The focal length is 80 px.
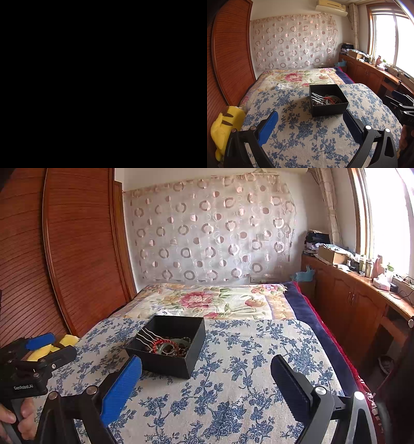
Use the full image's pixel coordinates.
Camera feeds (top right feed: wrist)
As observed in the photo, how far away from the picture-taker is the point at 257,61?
178.8 cm

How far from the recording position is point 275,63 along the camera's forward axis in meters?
1.962

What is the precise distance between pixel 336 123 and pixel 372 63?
1773 mm

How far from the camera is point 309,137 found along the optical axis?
0.199 meters

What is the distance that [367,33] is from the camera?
133.8cm

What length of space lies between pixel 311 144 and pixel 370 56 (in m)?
2.027

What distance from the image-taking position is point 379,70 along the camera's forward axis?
99.7cm

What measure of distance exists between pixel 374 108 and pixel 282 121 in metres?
0.404

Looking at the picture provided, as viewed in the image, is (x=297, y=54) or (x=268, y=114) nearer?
(x=268, y=114)

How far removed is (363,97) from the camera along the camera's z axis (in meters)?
0.360

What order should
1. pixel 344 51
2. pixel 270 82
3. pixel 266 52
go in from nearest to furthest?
pixel 270 82
pixel 266 52
pixel 344 51

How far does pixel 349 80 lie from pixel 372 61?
904 millimetres

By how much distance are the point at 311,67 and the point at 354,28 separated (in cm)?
167.5

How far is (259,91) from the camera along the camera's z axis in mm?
762

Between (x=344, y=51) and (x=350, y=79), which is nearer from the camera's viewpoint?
(x=350, y=79)

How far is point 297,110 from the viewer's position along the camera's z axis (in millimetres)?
295

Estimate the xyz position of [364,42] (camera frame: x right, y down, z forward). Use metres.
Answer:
(1.396, -1.108, 1.524)

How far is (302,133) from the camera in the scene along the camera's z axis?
21.0 centimetres

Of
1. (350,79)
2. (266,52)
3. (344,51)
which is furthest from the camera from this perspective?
(344,51)

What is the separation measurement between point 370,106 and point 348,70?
5.760 feet

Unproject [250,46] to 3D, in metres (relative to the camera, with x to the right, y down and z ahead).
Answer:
(-1.593, -1.025, 1.540)

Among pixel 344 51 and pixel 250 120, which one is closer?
pixel 250 120

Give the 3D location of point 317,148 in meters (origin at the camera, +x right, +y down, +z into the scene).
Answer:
(0.020, 0.175, 0.166)
